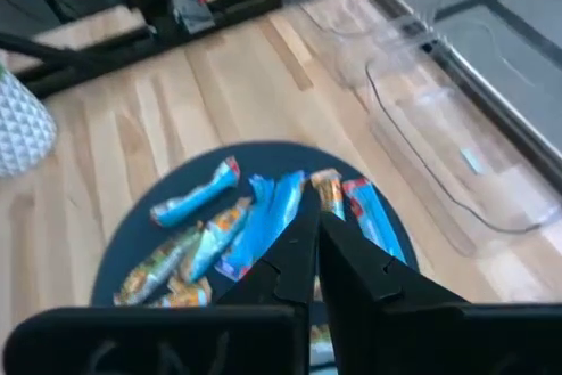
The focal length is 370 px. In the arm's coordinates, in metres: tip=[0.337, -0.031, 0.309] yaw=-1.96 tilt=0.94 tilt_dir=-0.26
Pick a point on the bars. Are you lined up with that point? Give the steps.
Bars: at (331, 196)
Spot straight below the gripper: (350, 351)
Error right in the image ≈ -0.008 m
Error up in the image ≈ 0.164 m
Image right, in the arm's axes = (cos(yaw), sin(yaw)) = (cos(-1.96), sin(-1.96)) = (-0.379, -0.925)
Image up, in the arm's axes = (-sin(yaw), cos(yaw)) = (0.925, -0.379)
Move = error right * image right + error up * image up = -0.008 * (-0.379, -0.925) + 0.164 * (0.925, -0.379) = (0.155, -0.055) m
New position = tip + move = (0.337, -0.031) + (0.155, -0.055) = (0.492, -0.086) m
Length of the move = sqrt(0.155^2 + (-0.055)^2) = 0.164 m
Lined up (within 0.02 m)? 0.164 >= 0.02, so no
